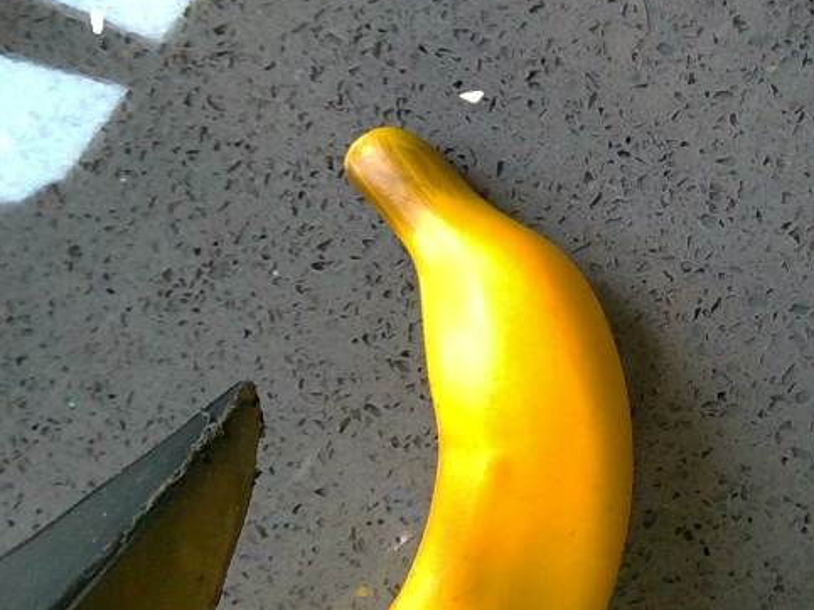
1. The banana — how much sideways and how much up or down to line up?
0.3 cm left, 3.3 cm down.
